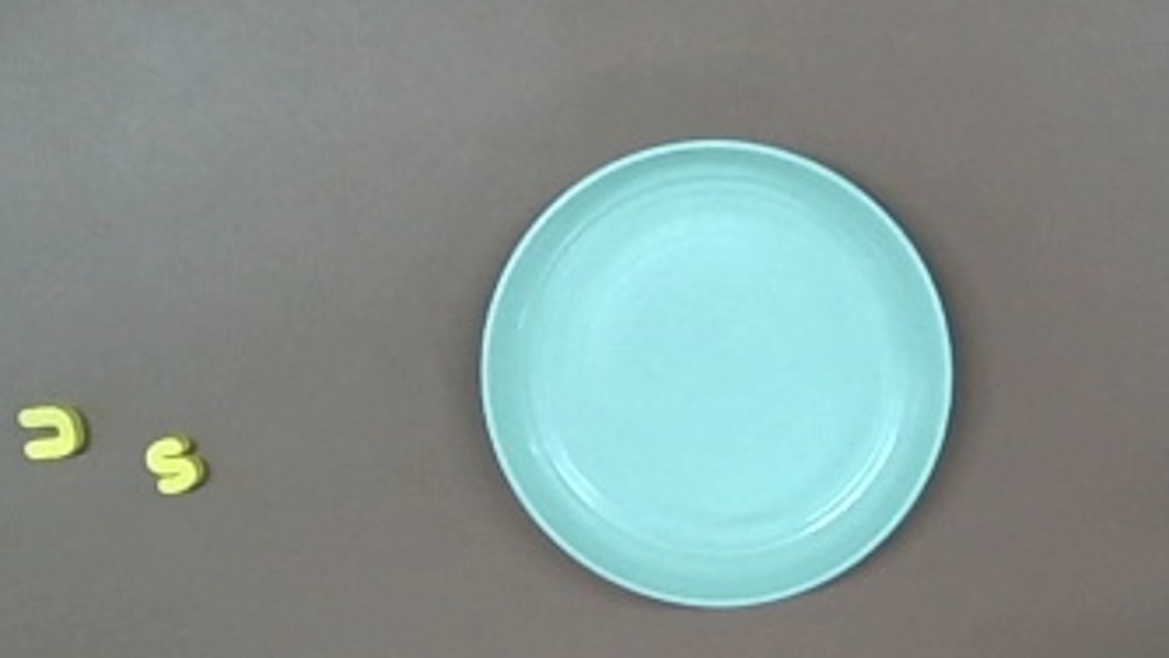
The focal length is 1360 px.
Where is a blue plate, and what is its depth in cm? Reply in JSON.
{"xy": [719, 369], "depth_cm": 59.3}
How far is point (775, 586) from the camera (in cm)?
59.8
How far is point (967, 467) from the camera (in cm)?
60.5
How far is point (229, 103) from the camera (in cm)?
58.2
